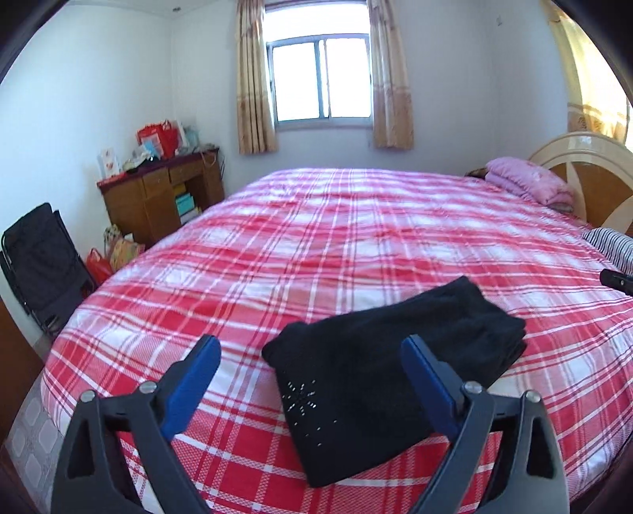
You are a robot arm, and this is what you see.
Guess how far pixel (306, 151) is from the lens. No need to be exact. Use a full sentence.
The camera sees pixel (306, 151) at a depth of 2.1m.
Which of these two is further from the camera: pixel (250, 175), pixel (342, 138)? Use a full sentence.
Comparing how far pixel (250, 175) and pixel (342, 138) are from the camera, the farther is pixel (250, 175).
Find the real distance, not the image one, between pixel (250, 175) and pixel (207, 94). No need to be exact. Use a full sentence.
distance from pixel (250, 175) to pixel (207, 94) is roughly 1.1m
